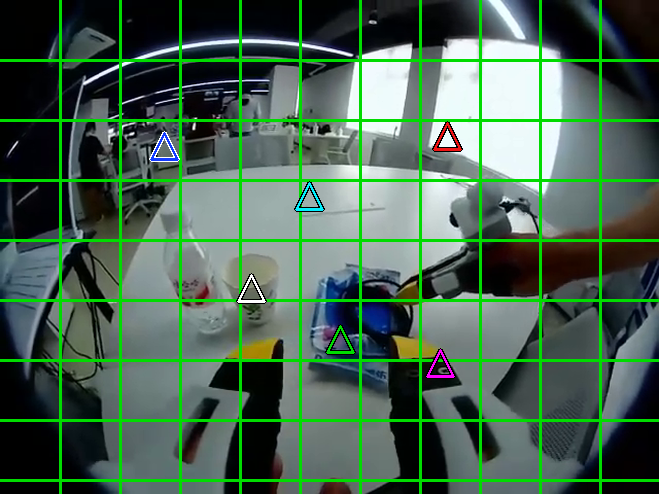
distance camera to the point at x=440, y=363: 0.080 m
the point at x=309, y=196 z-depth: 0.713 m
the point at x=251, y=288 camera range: 0.231 m
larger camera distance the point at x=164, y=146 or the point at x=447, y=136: the point at x=164, y=146
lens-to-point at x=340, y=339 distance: 0.240 m
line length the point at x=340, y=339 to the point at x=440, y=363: 0.175 m
